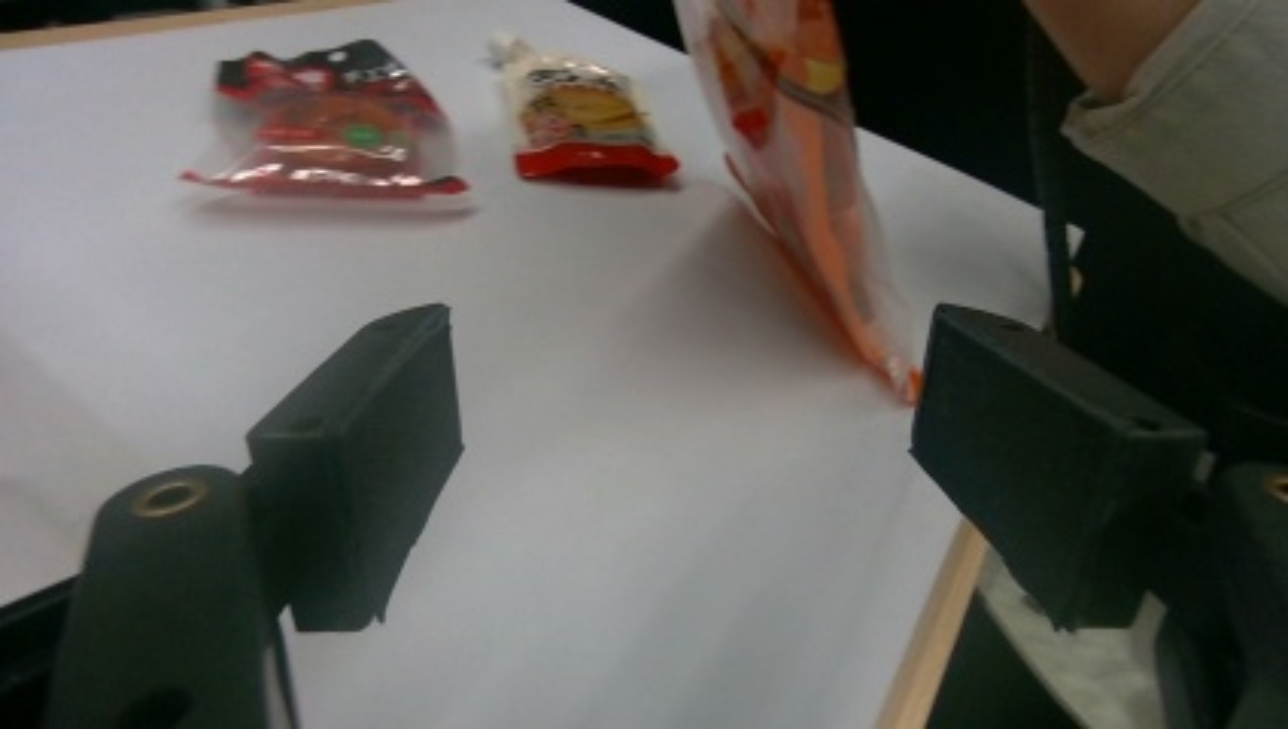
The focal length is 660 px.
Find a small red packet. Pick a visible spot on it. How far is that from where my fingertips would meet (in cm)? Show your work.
Where the fingertips would meet: pixel (673, 336), depth ≈ 10.8 cm
Small red packet: pixel (326, 138), depth ≈ 30.3 cm
Forward = object depth - fingertip depth = 30.3 - 10.8 = 19.5 cm
Right of the fingertips ≈ -15.2 cm
Down from the fingertips ≈ -10.0 cm
Total distance = sqrt(forward^2 + right^2 + down^2) = sqrt(19.5^2 + (-15.2)^2 + (-10.0)^2) = 26.7 cm
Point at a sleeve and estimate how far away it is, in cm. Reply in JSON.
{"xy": [1186, 138], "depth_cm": 26.9}
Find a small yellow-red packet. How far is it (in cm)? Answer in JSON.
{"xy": [587, 113], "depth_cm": 38.3}
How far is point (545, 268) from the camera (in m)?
0.30
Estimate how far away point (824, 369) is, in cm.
28.9
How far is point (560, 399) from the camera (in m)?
0.25
